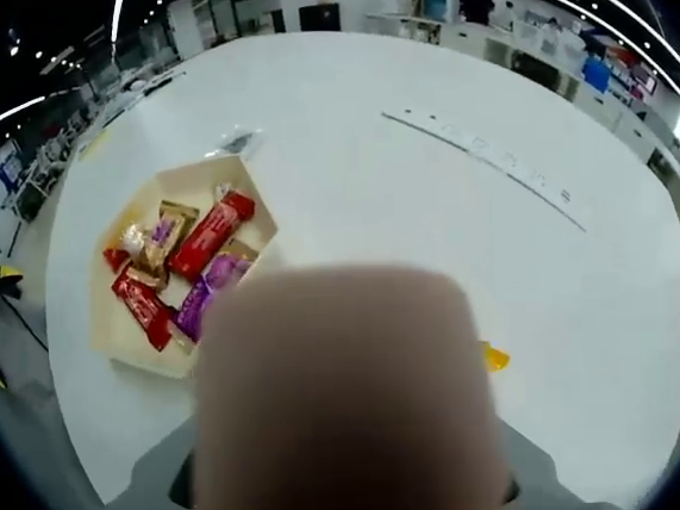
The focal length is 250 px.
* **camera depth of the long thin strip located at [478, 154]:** 0.24 m
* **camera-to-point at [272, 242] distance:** 0.15 m
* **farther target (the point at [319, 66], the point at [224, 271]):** the point at [319, 66]
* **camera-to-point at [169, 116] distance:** 0.40 m
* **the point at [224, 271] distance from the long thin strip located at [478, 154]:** 0.28 m
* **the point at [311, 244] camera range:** 0.19 m
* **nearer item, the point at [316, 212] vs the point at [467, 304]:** the point at [467, 304]
